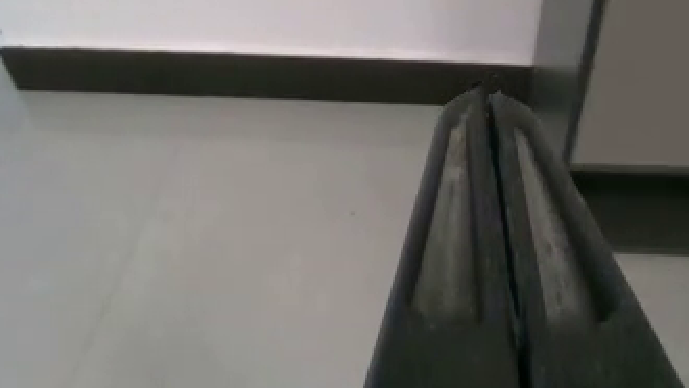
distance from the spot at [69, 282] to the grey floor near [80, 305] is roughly 3 cm
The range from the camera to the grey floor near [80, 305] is 68 cm.
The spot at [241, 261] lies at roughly 69 cm from the camera.
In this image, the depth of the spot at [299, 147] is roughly 79 cm.
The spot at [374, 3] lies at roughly 75 cm from the camera.
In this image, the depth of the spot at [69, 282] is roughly 70 cm.
